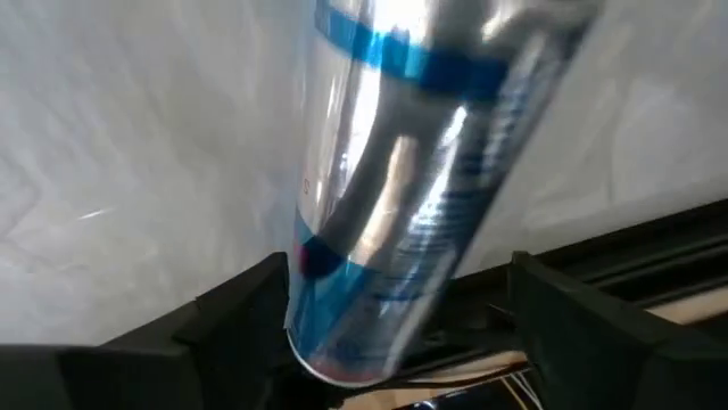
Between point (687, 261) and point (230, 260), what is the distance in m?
0.249

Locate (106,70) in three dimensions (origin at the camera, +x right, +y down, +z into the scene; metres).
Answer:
(-0.070, -0.037, 0.098)

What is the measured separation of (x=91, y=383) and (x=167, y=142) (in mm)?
93

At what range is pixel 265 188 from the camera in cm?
13.7

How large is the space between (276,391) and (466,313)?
10.2 centimetres

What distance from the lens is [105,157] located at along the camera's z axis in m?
0.115

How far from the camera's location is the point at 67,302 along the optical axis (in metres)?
0.156

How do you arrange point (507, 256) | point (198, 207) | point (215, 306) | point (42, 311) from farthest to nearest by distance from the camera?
point (507, 256) → point (42, 311) → point (198, 207) → point (215, 306)

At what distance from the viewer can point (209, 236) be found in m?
0.148

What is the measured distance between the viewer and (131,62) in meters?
0.098

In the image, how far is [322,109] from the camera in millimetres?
111

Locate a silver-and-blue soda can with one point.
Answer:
[387, 195]

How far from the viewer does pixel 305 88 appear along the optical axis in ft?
0.373

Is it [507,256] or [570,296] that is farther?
[507,256]

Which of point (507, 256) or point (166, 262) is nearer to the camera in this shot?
point (166, 262)

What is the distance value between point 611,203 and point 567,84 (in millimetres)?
92

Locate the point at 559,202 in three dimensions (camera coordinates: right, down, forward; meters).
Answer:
(0.096, -0.003, 0.183)

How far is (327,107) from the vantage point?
0.360 ft
